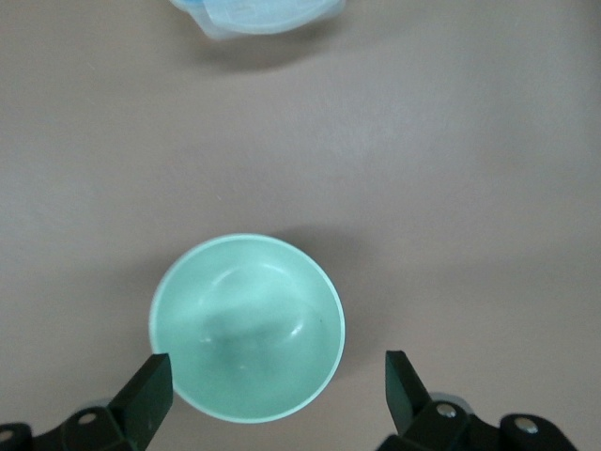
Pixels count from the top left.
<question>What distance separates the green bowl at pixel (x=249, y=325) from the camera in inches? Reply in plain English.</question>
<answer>It's roughly 11.2 inches from the lens.</answer>
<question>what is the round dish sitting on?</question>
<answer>it's sitting on a plain greyish surface.</answer>
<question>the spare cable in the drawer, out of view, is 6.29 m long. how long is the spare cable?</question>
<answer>the spare cable is 6.29 m long.</answer>
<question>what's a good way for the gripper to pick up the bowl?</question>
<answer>pinch it gently by the rim, with one finger inside and one outside.</answer>
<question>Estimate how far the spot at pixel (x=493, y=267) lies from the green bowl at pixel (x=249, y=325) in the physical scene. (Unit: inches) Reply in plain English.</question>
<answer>Straight line: 8.0 inches.</answer>
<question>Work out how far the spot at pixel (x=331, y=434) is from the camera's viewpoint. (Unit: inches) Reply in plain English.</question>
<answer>Somewhere near 11.6 inches.</answer>
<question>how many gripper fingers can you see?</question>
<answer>there are two gripper fingers in view.</answer>
